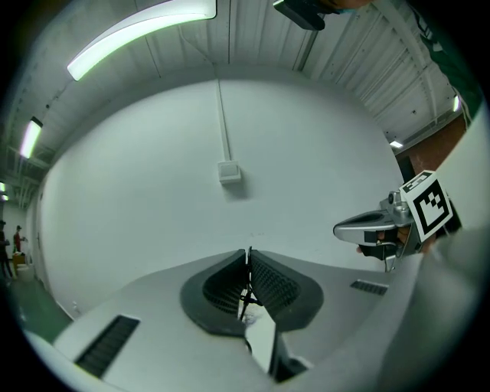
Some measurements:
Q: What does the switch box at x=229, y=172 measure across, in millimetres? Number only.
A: 87
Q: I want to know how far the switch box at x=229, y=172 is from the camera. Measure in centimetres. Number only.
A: 44.1
